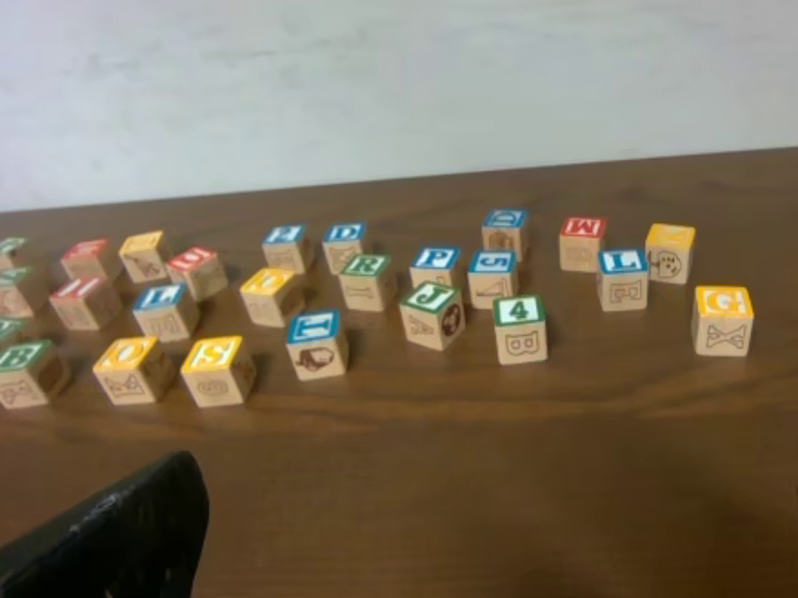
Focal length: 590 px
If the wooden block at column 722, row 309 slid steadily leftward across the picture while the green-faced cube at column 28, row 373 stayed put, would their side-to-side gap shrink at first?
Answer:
yes
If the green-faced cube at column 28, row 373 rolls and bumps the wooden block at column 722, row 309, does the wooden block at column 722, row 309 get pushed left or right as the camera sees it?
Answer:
right
